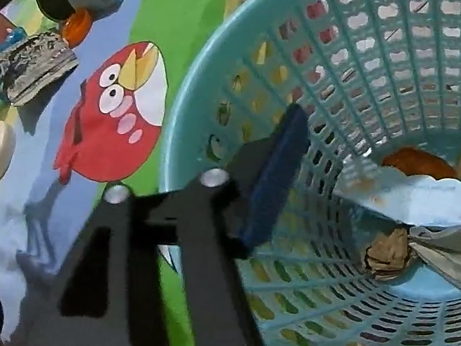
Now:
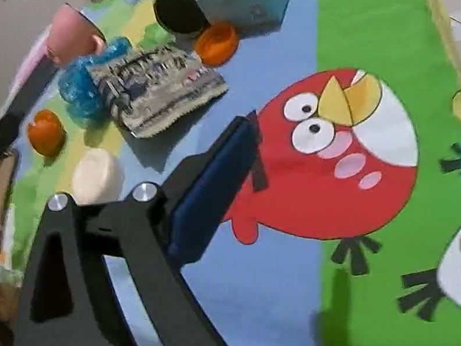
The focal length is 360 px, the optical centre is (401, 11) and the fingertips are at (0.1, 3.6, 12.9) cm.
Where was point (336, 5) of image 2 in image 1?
out of view
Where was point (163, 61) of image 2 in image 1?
[41, 44]
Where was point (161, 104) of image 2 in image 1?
[31, 79]
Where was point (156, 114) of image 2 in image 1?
[27, 87]
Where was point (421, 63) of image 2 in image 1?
[190, 35]
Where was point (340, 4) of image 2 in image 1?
out of view
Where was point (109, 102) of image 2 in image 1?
[1, 81]
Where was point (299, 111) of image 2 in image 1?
[107, 79]
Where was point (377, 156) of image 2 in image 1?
[142, 116]
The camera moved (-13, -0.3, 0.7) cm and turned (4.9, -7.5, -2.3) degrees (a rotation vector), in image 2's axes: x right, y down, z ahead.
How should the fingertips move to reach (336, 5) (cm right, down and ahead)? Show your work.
Match in image 1: out of view, so can't triangulate
Depth ≈ 29.7 cm
Right of the camera = (x − centre x) × depth / focal length = (336 − 401) × 29.7 / 360 = -5.4 cm
Down from the camera = (y − centre y) × depth / focal length = (5 − 11) × 29.7 / 360 = -0.5 cm
From the fingertips = (right, down, depth) − fingertips = (-5.4, -0.5, 29.7) − (0.1, 3.6, 12.9) = (-5.5, -4.1, 16.8) cm
Is that point where the fingertips would close? no
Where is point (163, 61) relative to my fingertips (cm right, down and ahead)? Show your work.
Match in image 1: (41, 44)
Lens distortion: too large to triangulate
Depth ≈ 25.9 cm
Right of the camera ≈ -20.6 cm
Down from the camera ≈ 4.3 cm
From the fingertips = (right, down, depth) − fingertips = (-20.6, 4.3, 25.9) − (0.1, 3.6, 12.9) = (-20.7, 0.7, 13.0) cm
Is that point where the fingertips would close? no
